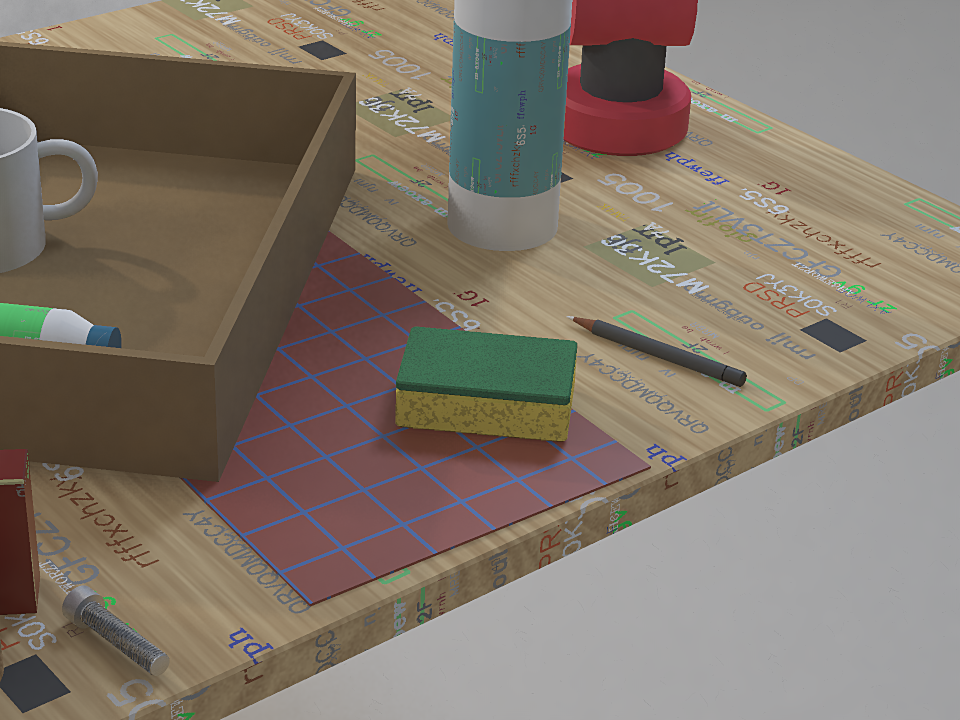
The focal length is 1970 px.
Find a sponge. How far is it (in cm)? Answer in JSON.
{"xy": [486, 384], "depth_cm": 111.6}
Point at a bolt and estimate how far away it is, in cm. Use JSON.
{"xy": [112, 629], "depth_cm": 95.0}
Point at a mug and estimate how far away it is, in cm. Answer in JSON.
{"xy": [26, 188], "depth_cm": 125.3}
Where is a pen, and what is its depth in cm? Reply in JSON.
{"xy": [663, 351], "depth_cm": 120.5}
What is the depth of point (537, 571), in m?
2.332
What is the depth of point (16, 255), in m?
1.265
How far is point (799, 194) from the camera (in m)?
1.415
